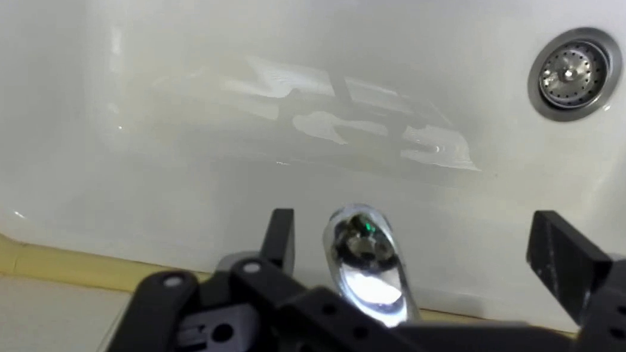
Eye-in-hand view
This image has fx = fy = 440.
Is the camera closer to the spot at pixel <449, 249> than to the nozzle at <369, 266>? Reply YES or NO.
NO
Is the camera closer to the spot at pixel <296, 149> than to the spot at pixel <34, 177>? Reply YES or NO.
NO
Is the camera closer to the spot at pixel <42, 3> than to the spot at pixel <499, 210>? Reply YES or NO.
YES
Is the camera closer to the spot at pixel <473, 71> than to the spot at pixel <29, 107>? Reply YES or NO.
NO
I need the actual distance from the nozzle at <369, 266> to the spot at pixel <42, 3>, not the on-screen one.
Approximately 39.6 cm.
